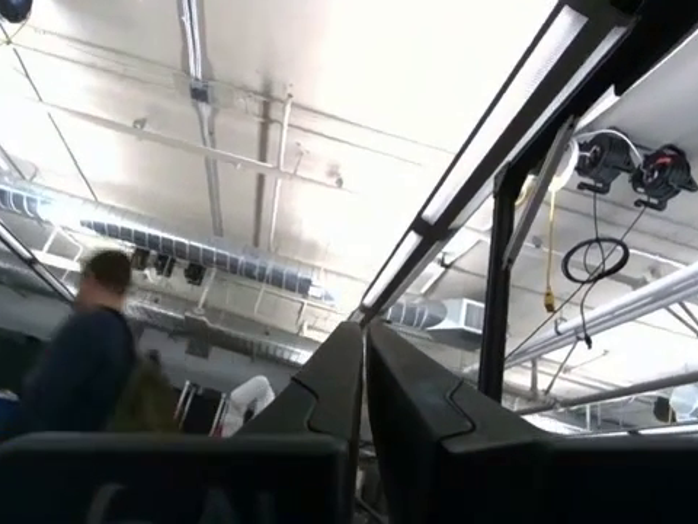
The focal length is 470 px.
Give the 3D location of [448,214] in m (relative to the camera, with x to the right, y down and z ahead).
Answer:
(0.409, -0.196, 1.973)

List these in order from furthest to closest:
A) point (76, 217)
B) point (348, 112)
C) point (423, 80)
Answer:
1. point (76, 217)
2. point (348, 112)
3. point (423, 80)

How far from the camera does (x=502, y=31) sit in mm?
1978

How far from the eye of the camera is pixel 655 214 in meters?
2.697

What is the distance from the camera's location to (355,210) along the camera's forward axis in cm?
327.7

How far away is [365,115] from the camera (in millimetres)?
2566

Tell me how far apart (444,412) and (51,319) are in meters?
5.576

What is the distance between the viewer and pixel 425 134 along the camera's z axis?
2.584 metres

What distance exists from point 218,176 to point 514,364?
2971mm

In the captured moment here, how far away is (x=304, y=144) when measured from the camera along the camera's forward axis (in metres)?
2.854

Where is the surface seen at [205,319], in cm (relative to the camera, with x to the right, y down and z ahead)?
(-142.1, 56.7, 459.1)

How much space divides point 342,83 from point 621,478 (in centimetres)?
254.6

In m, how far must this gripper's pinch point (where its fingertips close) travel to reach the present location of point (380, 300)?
3.052

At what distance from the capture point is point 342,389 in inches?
2.84

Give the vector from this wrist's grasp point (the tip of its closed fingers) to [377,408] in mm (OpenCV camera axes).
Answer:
(0, 8, -18)

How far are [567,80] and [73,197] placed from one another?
3886 millimetres

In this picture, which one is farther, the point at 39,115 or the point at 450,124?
the point at 39,115

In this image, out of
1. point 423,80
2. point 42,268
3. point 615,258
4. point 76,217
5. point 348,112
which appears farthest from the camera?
point 42,268

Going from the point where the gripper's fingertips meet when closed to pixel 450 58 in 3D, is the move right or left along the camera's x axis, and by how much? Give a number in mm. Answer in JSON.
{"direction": "right", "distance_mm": 447}

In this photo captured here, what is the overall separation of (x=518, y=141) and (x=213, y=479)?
4.441 feet

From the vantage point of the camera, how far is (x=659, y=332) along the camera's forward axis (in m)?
3.637

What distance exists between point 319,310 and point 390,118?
250.3cm

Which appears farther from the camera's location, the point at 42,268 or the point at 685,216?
the point at 42,268

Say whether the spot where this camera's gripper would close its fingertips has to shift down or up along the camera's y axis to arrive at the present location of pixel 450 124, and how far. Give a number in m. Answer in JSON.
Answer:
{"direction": "up", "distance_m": 0.737}

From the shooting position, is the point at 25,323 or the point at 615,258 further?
the point at 25,323

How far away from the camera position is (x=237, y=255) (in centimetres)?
393.7

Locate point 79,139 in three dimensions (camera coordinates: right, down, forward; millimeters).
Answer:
(-1924, -876, 3255)
